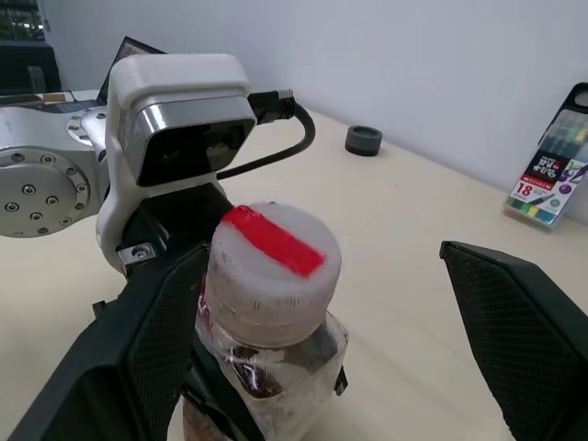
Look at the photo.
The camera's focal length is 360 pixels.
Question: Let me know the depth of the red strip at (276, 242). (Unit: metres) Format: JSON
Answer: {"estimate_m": 0.117}

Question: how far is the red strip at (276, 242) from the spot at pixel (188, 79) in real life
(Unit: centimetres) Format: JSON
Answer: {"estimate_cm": 6.4}

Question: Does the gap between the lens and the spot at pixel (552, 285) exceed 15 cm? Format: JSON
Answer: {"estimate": false}

